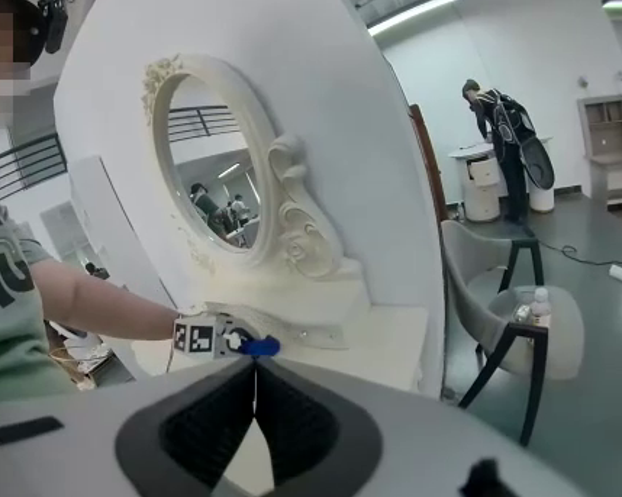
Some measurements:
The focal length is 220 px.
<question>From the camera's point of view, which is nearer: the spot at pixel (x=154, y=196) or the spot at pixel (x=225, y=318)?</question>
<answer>spot at pixel (x=225, y=318)</answer>
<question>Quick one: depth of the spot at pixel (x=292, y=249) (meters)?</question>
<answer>0.517</answer>
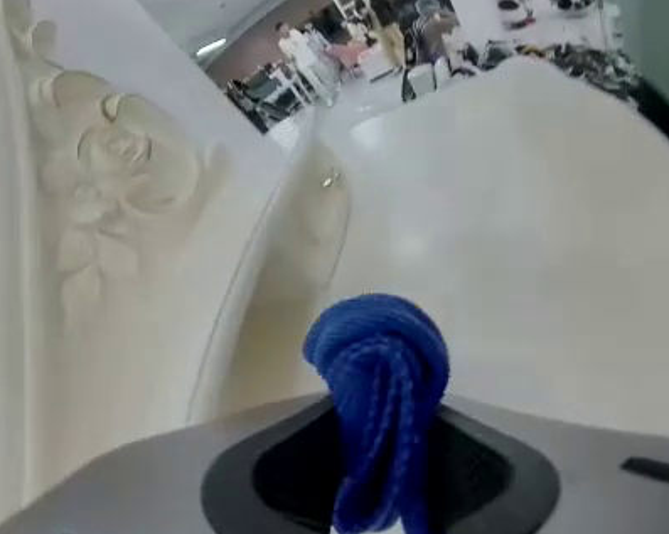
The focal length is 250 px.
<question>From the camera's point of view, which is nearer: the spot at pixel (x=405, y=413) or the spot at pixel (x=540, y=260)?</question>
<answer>spot at pixel (x=405, y=413)</answer>
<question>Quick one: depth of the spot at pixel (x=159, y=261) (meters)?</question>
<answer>0.209</answer>
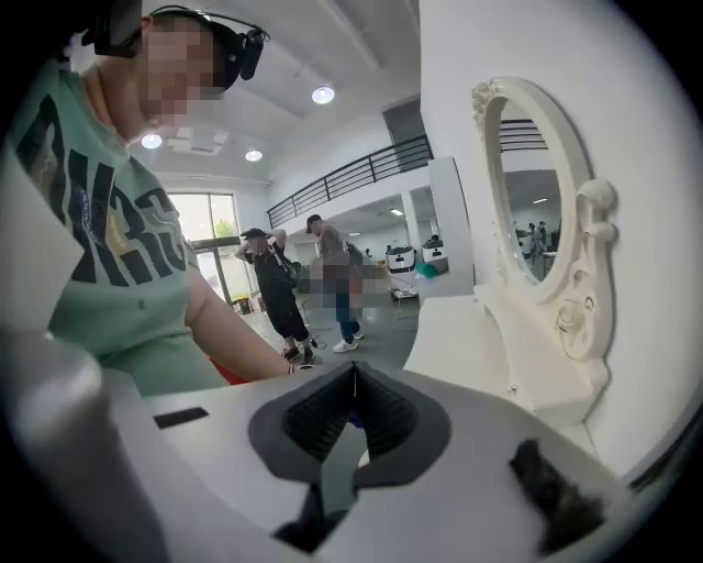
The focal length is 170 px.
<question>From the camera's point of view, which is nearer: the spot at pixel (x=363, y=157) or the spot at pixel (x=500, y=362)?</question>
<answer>spot at pixel (x=500, y=362)</answer>
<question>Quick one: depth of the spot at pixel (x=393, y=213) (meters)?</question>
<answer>4.650</answer>
